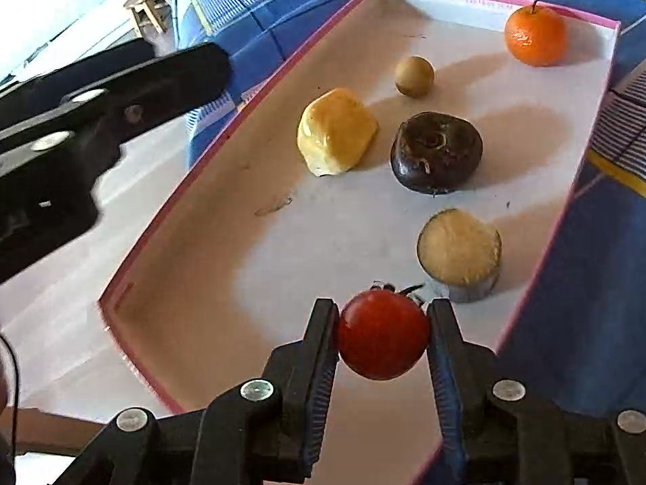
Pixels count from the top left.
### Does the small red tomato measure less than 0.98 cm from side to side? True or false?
false

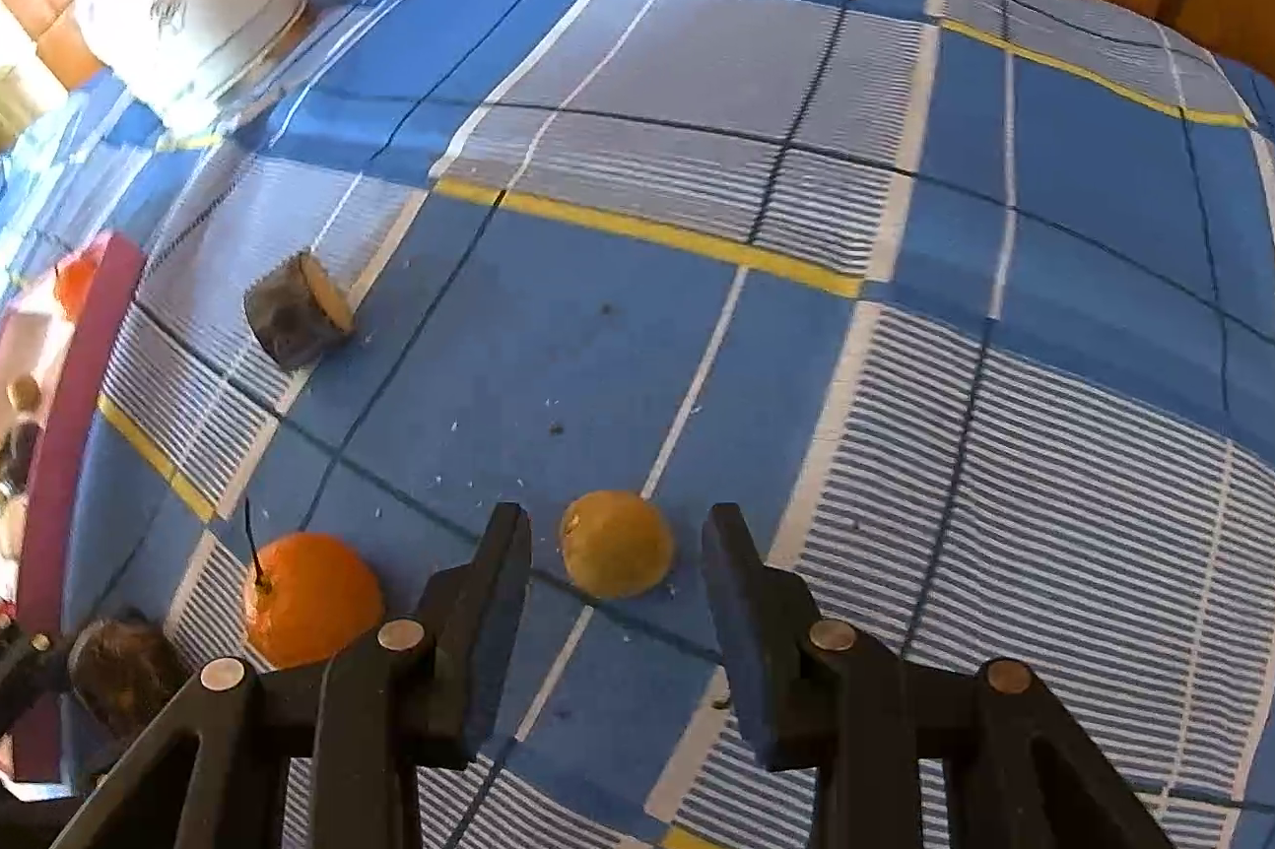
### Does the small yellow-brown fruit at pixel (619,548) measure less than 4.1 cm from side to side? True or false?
true

